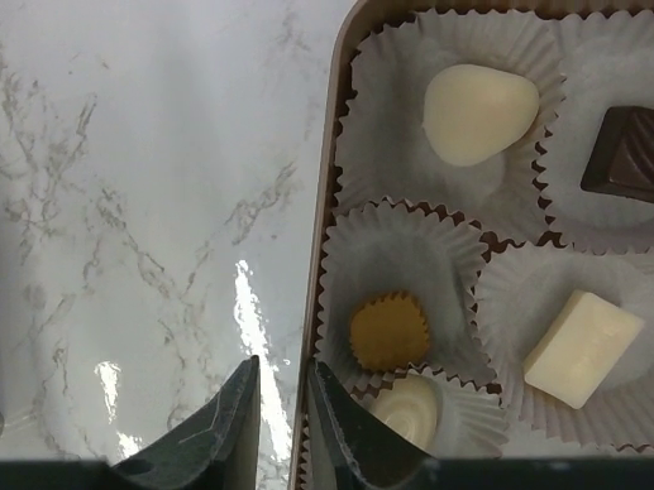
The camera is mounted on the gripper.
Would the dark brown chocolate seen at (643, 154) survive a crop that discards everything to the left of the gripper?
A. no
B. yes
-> B
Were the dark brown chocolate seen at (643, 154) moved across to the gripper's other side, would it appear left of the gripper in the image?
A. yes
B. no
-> A
